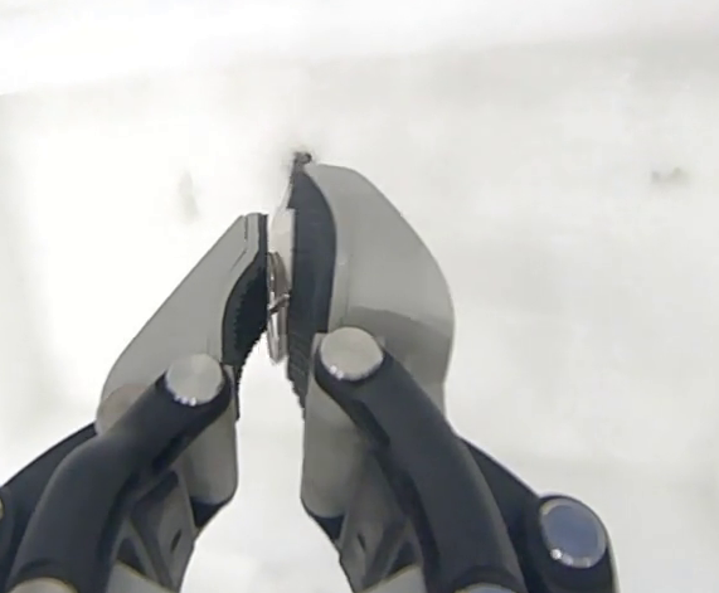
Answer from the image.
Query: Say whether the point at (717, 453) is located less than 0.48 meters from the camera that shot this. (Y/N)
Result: Y
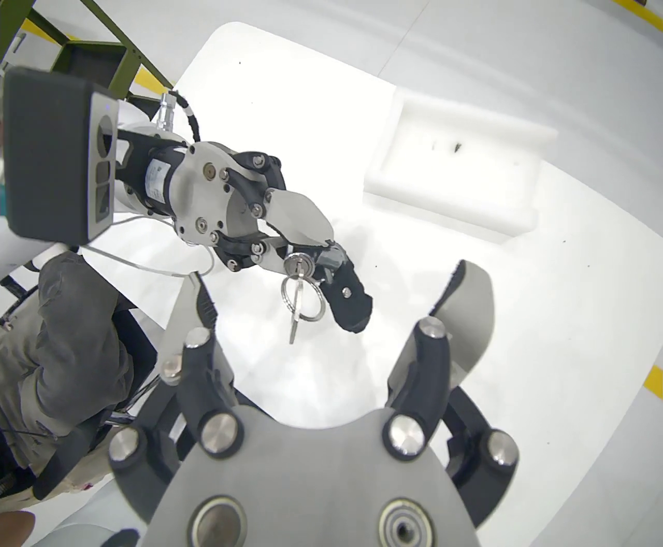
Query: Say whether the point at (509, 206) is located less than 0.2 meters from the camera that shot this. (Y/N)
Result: N
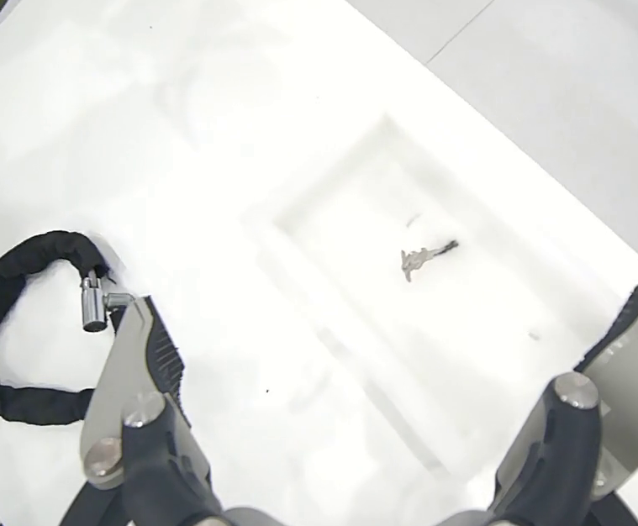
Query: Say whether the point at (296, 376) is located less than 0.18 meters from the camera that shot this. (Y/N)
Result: N
